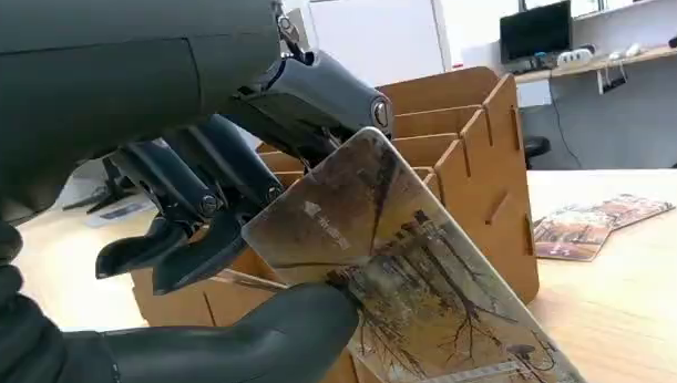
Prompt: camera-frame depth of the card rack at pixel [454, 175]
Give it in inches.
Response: 9

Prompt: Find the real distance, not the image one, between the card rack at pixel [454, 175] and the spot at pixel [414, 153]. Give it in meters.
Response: 0.04

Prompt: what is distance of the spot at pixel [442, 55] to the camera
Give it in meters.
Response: 0.66

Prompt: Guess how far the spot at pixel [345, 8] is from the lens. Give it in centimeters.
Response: 53

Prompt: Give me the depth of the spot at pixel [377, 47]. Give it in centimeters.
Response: 57

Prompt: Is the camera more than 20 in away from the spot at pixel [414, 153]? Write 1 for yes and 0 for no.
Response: 0

